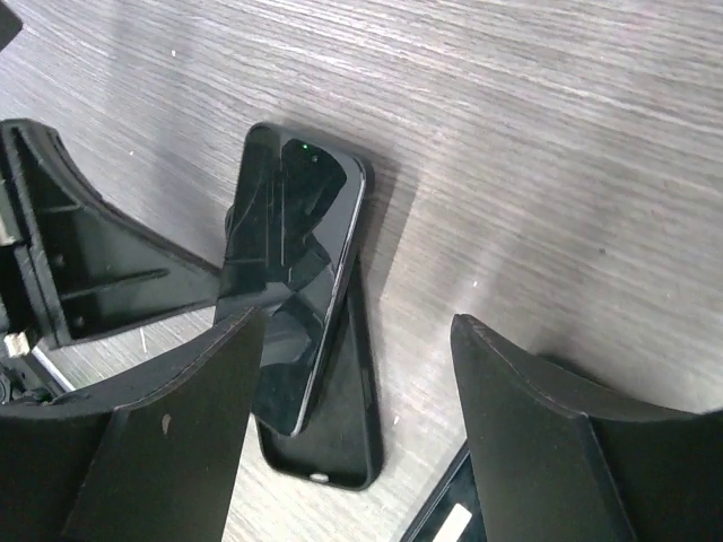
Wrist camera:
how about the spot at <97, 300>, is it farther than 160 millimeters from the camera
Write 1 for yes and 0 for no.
1
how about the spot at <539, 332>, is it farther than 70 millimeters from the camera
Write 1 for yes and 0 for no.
1
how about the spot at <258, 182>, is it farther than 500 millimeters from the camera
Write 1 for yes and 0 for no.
0
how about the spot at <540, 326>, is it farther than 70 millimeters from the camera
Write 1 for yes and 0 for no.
1
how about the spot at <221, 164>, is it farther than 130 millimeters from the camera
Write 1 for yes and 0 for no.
1
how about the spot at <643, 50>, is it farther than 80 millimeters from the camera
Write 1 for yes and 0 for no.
1
